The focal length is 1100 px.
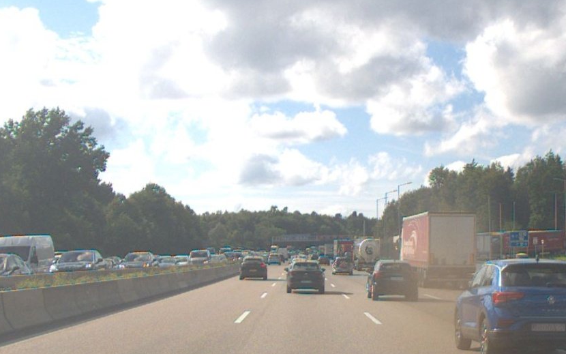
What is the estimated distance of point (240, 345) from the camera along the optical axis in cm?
1953

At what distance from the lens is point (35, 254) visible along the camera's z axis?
51.6 metres

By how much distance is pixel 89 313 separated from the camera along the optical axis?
2985 cm

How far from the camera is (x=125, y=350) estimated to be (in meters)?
18.3

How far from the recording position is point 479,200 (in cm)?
5677

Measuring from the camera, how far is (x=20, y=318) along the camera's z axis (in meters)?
23.2

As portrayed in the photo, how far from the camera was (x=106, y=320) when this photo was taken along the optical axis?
88.5ft

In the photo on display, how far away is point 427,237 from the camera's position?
57957 millimetres

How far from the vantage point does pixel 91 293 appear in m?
31.0

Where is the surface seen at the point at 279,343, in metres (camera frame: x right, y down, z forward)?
(-0.06, 2.93, 20.22)

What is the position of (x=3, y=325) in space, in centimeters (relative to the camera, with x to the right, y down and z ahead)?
(-546, 276, 2155)
